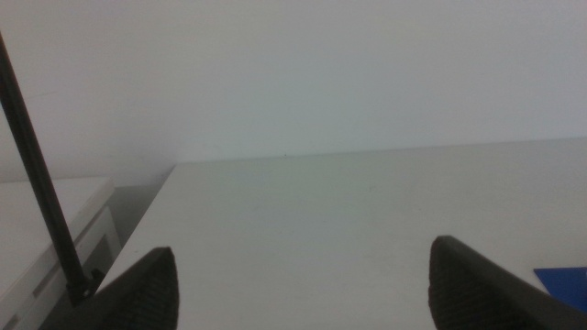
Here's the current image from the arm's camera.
Operator: Out of the surface at <201, 314> and the surface at <50, 290>, which is closer in?
Robot: The surface at <201, 314>
Operator: Out of the surface at <12, 101> and the surface at <277, 80>, which is closer in?
Robot: The surface at <12, 101>
Operator: Out of the surface at <8, 296> and the surface at <184, 22>, which is closer in?
Robot: The surface at <8, 296>
Operator: How far does the camera sit from the surface at <88, 87>?
Robot: 608 mm
